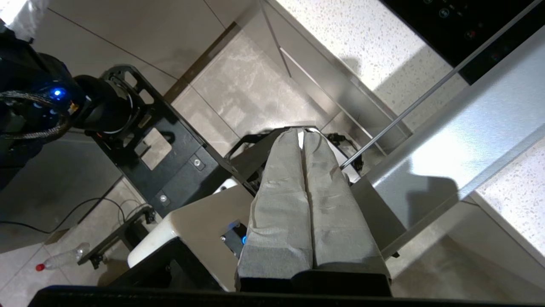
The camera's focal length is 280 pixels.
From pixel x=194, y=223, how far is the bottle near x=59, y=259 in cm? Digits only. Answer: 173.5
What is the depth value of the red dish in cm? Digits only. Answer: not in this picture
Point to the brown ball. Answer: not visible
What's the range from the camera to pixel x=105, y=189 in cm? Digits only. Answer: 138.4
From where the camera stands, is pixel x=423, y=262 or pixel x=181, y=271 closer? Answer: pixel x=181, y=271
